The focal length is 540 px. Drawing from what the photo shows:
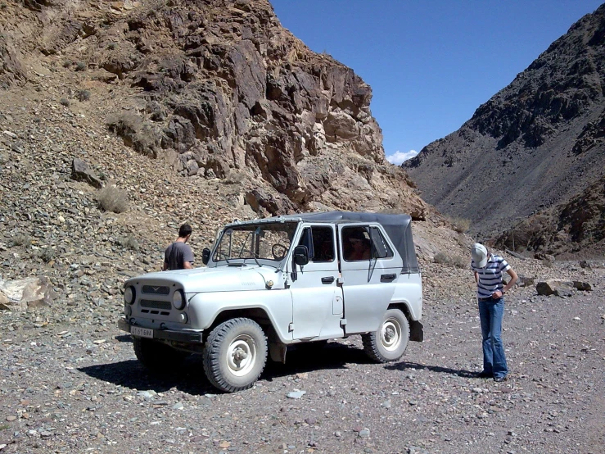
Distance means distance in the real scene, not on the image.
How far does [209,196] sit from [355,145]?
12.4 meters

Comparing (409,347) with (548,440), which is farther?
(409,347)

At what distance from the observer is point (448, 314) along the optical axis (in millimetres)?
13469

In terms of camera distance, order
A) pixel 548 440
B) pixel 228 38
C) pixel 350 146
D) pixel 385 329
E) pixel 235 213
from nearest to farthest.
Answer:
pixel 548 440 < pixel 385 329 < pixel 235 213 < pixel 228 38 < pixel 350 146

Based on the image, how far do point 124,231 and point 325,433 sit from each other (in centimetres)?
1017

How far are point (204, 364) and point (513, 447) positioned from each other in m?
3.23

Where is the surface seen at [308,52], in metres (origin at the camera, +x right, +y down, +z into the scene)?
(0.29, -8.79, 27.31)

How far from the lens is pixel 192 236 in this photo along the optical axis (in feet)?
50.0

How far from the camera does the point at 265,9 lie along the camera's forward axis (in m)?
25.1

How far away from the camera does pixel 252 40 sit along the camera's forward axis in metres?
23.5

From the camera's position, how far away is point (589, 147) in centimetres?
7156

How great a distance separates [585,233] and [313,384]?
153 ft

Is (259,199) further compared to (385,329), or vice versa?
(259,199)

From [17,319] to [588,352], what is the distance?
30.8 feet

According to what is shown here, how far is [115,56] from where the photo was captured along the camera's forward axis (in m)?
21.0

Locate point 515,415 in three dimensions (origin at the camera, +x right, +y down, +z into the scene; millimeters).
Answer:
(2153, 1901, 5492)

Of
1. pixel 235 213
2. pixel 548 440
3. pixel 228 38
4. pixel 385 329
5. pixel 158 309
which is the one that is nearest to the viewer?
pixel 548 440

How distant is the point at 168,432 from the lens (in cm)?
496

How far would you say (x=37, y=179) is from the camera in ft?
46.4

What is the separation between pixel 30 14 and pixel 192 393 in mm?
20565

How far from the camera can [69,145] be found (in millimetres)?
15961

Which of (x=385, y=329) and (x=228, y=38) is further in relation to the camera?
(x=228, y=38)

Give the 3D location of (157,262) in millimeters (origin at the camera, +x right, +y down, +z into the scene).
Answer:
(-3507, 862, 13141)
